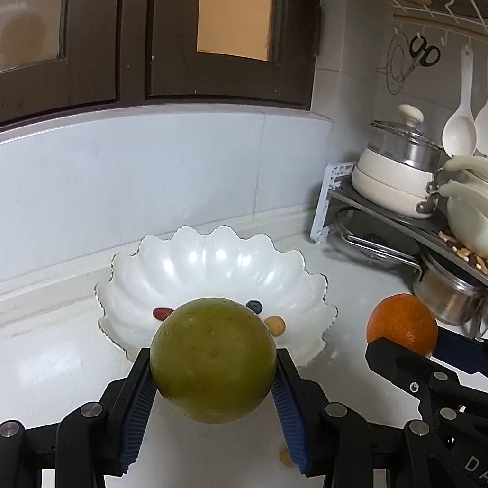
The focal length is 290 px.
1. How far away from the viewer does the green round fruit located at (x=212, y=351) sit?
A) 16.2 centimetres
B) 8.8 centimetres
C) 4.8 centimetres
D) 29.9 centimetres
B) 8.8 centimetres
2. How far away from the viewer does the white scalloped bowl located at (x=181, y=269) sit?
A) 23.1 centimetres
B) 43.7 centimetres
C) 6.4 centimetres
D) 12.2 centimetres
B) 43.7 centimetres
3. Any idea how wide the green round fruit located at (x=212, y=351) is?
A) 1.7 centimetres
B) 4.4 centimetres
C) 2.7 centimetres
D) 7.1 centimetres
B) 4.4 centimetres
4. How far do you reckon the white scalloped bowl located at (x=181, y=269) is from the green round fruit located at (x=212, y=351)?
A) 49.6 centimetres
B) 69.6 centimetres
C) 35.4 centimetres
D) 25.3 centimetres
C) 35.4 centimetres
